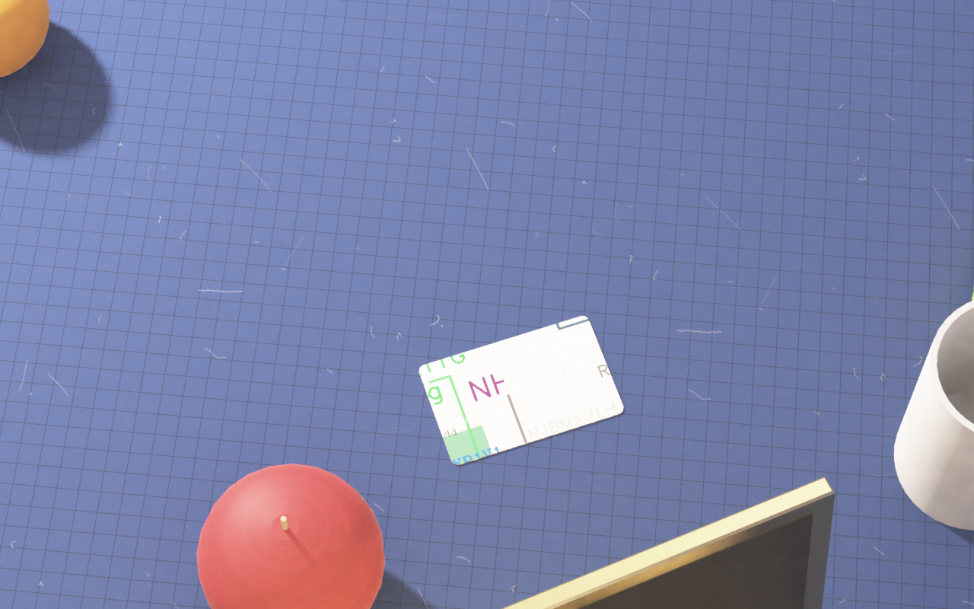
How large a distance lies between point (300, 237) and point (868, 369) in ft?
0.929

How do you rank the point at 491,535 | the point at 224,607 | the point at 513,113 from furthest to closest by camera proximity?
the point at 513,113 → the point at 491,535 → the point at 224,607

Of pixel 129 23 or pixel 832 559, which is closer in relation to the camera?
pixel 832 559

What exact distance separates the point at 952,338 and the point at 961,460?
0.185 feet

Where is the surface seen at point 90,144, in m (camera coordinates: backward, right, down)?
(-1.240, -0.198, -0.080)

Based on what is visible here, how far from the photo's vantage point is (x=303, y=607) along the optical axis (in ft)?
3.501

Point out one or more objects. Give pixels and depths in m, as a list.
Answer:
- card (520, 390): 1.181 m

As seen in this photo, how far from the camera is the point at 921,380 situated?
3.592 ft

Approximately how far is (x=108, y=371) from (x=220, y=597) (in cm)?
15.8

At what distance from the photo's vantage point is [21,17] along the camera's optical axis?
121.6 cm

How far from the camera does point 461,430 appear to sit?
1.171 m

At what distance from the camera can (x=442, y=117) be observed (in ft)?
4.091

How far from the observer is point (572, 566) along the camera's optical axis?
114.3 centimetres

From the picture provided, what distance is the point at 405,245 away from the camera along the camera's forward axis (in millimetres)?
1215

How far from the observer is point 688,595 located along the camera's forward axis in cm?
94.6

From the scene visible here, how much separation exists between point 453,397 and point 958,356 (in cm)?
23.6

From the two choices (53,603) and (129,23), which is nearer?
(53,603)

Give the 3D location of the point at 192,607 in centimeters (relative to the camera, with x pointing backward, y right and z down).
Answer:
(-113.4, -13.4, 13.9)
